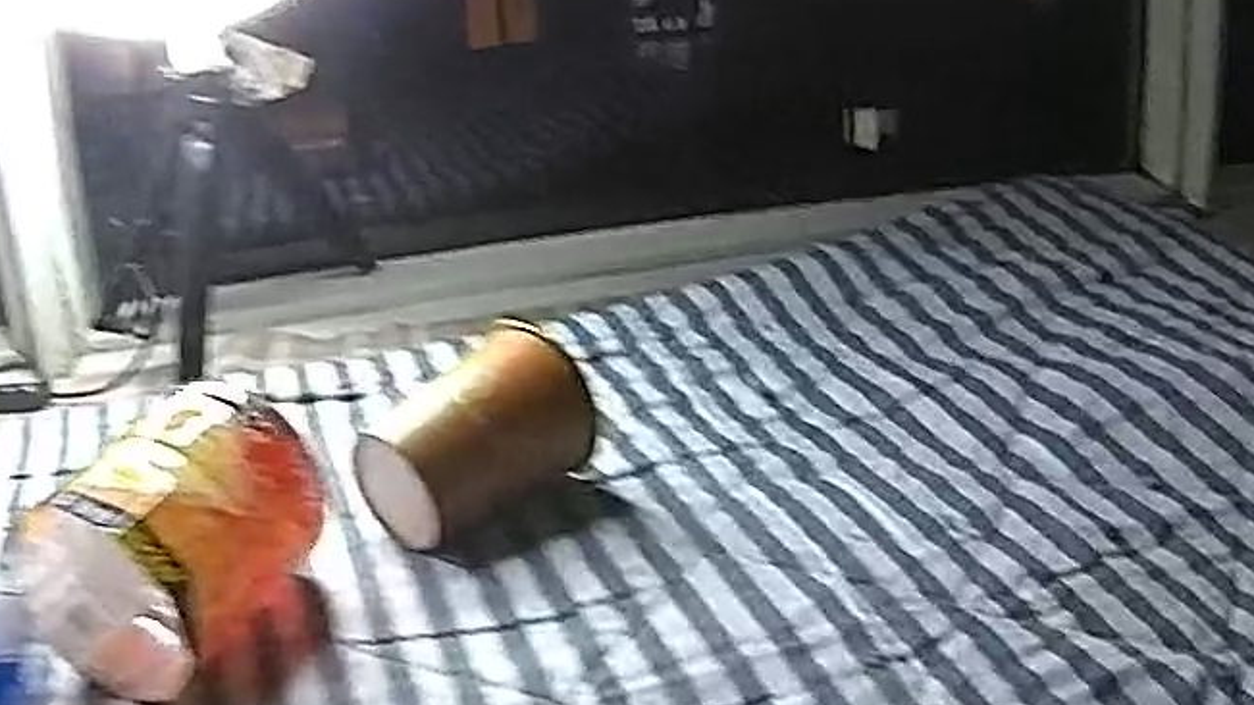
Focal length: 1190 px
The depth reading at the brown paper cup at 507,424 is 0.48 metres.
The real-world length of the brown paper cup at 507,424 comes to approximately 0.10 metres.
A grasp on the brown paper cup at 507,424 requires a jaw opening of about 0.06 metres.
